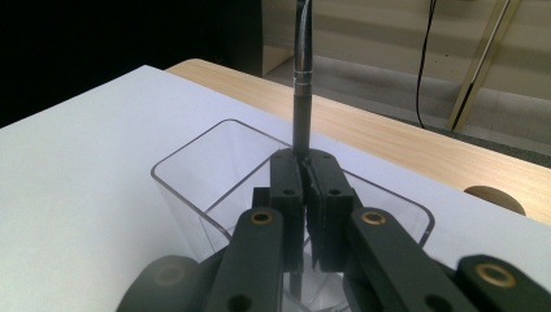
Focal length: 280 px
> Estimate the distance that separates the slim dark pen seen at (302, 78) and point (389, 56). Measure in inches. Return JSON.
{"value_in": 53.8}
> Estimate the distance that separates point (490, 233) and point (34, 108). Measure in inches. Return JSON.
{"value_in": 34.8}
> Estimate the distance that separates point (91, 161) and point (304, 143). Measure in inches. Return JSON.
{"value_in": 12.3}
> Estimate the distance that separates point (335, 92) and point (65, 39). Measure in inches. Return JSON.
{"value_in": 53.7}
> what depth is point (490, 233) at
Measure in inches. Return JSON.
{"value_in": 8.5}
